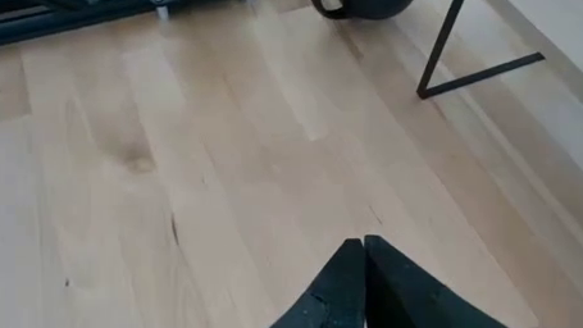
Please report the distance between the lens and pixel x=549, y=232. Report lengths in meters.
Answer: 0.354
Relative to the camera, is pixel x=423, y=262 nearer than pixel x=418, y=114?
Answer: yes
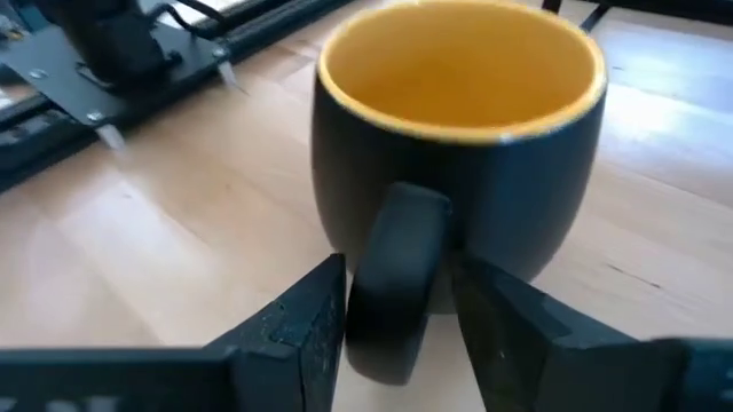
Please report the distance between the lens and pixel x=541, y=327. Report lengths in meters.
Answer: 0.064
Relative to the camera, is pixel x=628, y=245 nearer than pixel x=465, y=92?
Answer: no
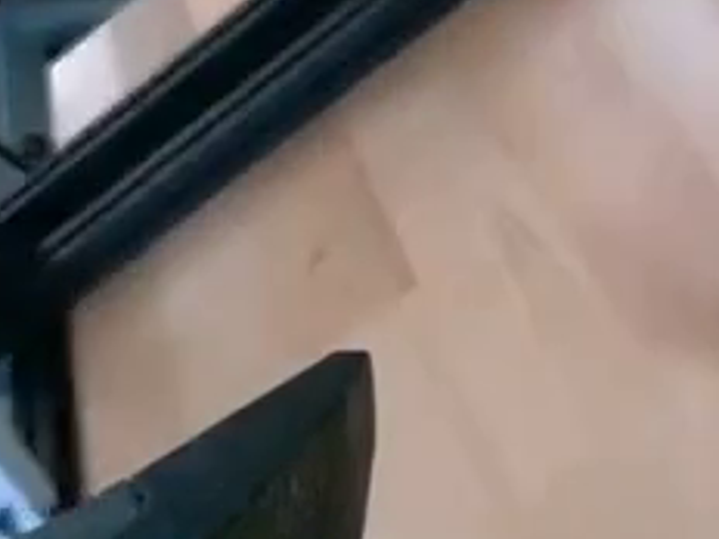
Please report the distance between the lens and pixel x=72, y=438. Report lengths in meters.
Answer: 0.393
